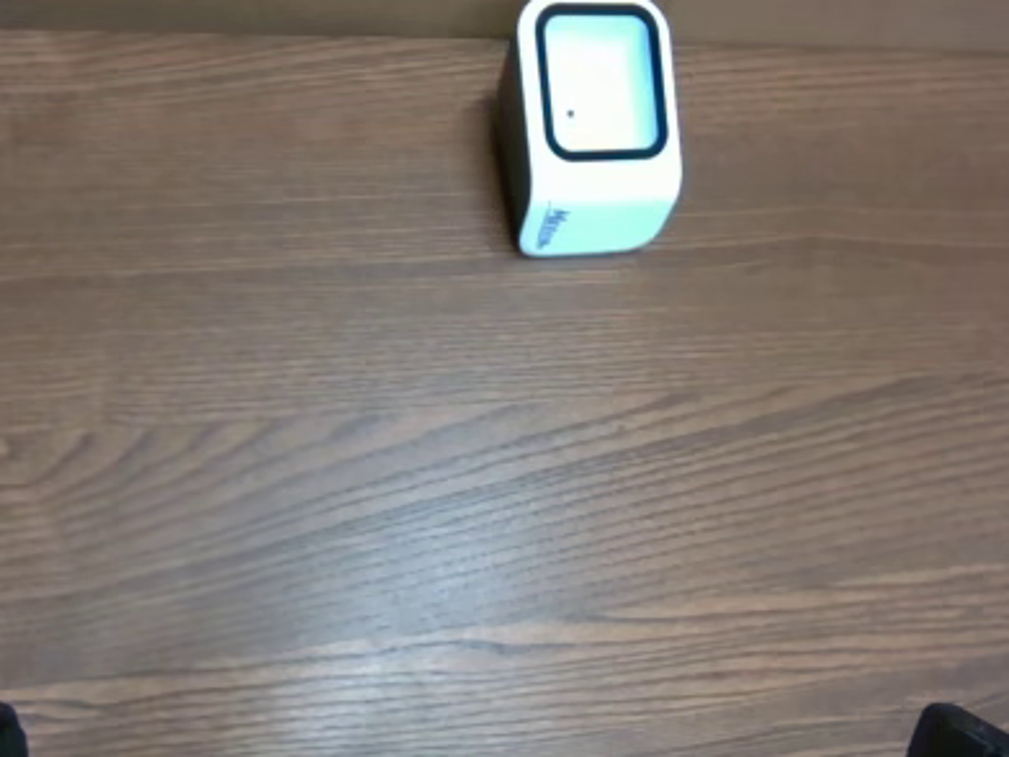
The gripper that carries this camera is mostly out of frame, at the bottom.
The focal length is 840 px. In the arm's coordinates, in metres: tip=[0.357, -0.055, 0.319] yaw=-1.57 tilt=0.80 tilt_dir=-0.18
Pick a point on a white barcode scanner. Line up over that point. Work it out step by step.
White barcode scanner: at (595, 124)
Going straight down, the gripper lands at: (318, 741)
Offset right in the picture ≈ 0.126 m
Offset up in the picture ≈ 0.318 m
Picture right, in the arm's axes = (cos(yaw), sin(yaw)) = (cos(-1.57), sin(-1.57)) = (0.001, -1.000)
Picture up, in the arm's axes = (-sin(yaw), cos(yaw)) = (1.000, 0.001)
Move = offset right * picture right + offset up * picture up = 0.126 * (0.001, -1.000) + 0.318 * (1.000, 0.001) = (0.318, -0.126) m
New position = tip + move = (0.357, -0.055) + (0.318, -0.126) = (0.675, -0.181) m
Distance to move = sqrt(0.318^2 + (-0.126)^2) = 0.342 m
Lined up before the move (within 0.02 m)? 0.342 >= 0.02, so no
